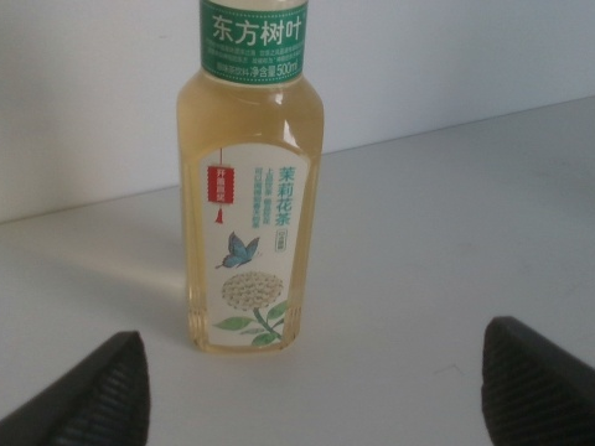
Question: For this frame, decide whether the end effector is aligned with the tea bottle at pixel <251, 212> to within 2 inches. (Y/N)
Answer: Y

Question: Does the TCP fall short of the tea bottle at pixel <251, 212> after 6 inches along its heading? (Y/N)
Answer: N

